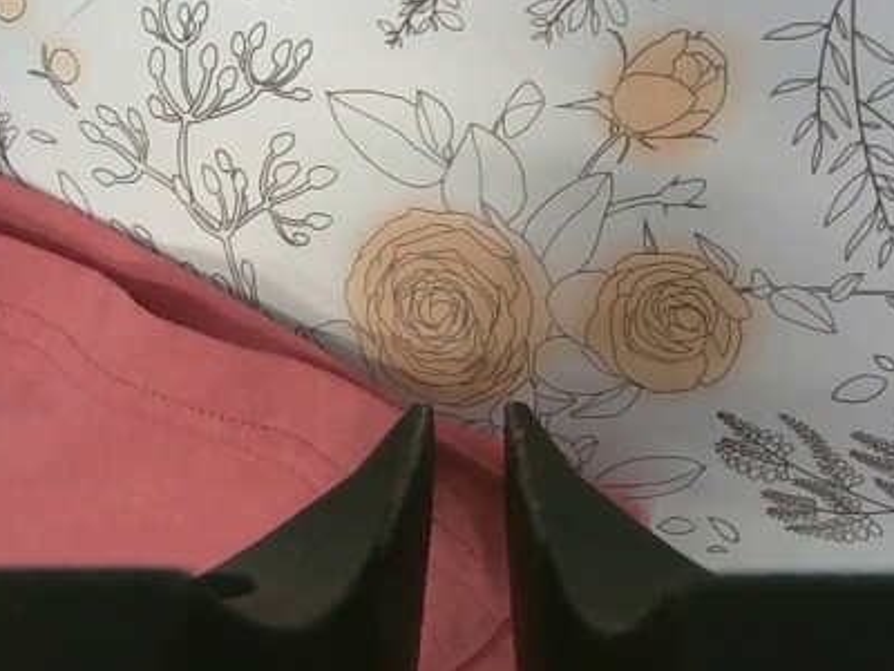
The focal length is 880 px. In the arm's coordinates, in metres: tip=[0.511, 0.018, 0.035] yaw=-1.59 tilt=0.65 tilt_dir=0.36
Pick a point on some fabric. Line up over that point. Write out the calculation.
Fabric: pixel (5, 388)
Going straight down, the gripper lands at: (494, 384)
Error right in the image ~ -0.104 m
Error up in the image ~ -0.008 m
Image right, in the arm's axes = (cos(yaw), sin(yaw)) = (cos(-1.59), sin(-1.59)) = (-0.019, -1.000)
Image up, in the arm's axes = (-sin(yaw), cos(yaw)) = (1.000, -0.019)
Move = error right * image right + error up * image up = -0.104 * (-0.019, -1.000) + (-0.008) * (1.000, -0.019) = (-0.006, 0.104) m
New position = tip + move = (0.511, 0.018) + (-0.006, 0.104) = (0.505, 0.122) m
Distance to move = sqrt((-0.006)**2 + 0.104**2) = 0.104 m
Lined up already (within 0.02 m)? 0.104 >= 0.02, so no
